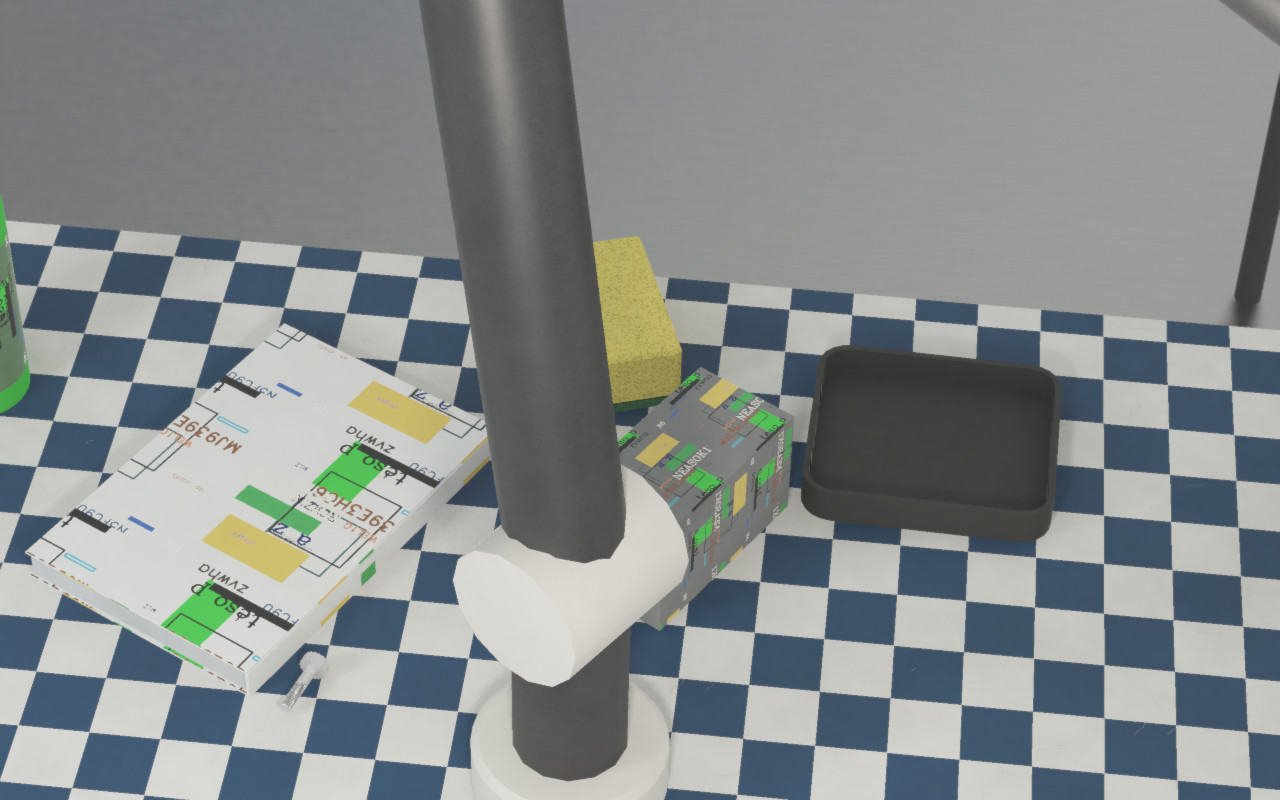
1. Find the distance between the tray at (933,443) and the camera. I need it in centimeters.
171
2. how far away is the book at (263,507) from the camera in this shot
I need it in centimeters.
165
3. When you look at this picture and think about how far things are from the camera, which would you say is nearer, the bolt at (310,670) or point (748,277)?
bolt at (310,670)
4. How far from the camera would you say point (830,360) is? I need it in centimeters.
174
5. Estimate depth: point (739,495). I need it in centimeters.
162
